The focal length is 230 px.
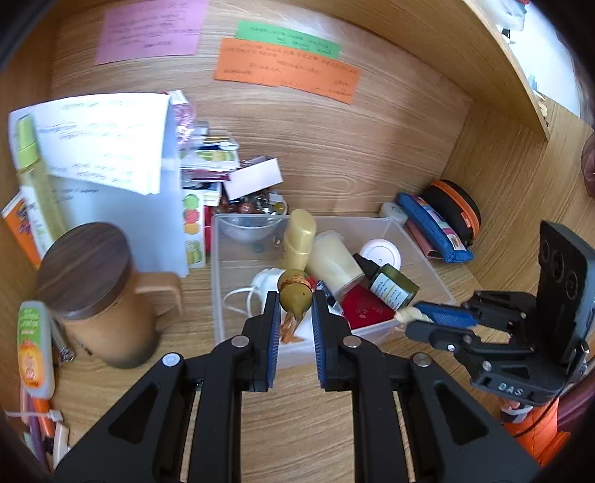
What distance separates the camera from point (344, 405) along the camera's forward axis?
182 millimetres

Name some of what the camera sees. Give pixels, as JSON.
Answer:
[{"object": "clear plastic bin", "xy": [219, 297]}, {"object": "lidded mug", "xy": [96, 293]}, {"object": "wooden table", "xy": [304, 438]}]

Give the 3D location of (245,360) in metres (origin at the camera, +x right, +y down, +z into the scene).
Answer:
(-0.019, 0.044, 0.074)

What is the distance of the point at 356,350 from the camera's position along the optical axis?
0.073 metres

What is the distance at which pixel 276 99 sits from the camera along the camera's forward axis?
276 millimetres

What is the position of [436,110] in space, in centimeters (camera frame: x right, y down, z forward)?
(28.4, -26.7, 34.9)

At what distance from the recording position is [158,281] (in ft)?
0.482

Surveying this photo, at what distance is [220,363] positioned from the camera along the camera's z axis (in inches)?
2.61

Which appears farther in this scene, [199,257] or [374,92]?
[374,92]

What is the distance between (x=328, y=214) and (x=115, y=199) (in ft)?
1.196

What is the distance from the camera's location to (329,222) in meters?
0.294

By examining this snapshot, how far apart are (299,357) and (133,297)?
0.149 meters

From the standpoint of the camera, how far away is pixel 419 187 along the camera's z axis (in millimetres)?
489

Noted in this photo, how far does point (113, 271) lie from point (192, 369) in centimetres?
9.6

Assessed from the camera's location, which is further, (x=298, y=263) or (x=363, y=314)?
(x=363, y=314)

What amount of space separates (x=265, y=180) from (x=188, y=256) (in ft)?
0.441

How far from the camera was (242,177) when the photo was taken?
0.268 metres
